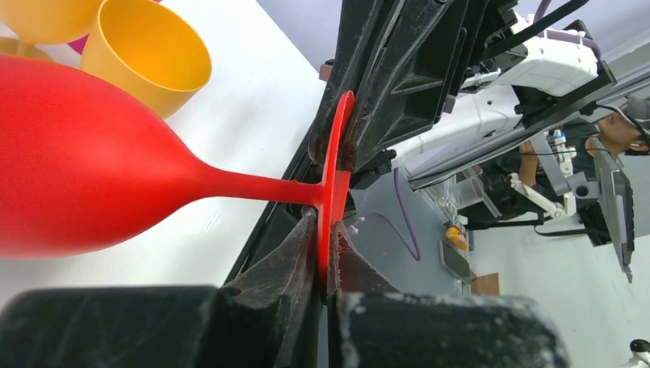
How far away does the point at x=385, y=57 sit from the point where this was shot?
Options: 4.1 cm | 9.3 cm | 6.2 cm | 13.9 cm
13.9 cm

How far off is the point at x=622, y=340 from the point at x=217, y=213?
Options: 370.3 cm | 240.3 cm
240.3 cm

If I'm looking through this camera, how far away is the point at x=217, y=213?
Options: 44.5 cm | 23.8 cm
44.5 cm

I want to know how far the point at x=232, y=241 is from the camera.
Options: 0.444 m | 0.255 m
0.444 m

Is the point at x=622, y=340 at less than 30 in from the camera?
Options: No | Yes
No

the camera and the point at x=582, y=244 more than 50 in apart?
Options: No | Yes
Yes

